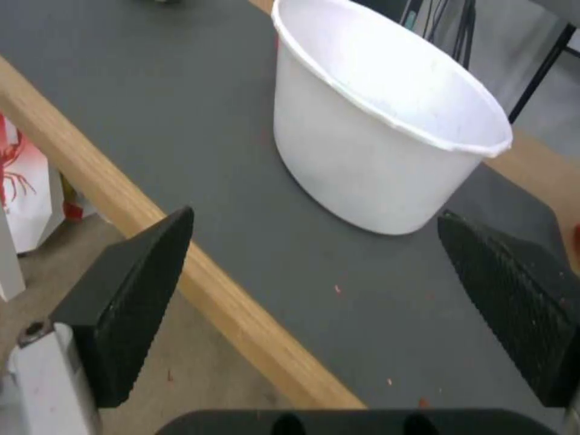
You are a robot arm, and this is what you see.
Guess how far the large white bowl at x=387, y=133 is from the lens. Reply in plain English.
I'd estimate 0.197 m.
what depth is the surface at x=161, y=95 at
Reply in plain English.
The camera is 0.291 m from the surface at x=161, y=95.
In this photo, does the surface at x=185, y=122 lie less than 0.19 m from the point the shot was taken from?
No.
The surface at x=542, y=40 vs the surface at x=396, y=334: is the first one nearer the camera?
No.
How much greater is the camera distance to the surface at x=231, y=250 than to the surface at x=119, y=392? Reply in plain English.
By about 0.136 m.
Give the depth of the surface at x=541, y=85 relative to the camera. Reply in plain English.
Estimated at 2.327 m.
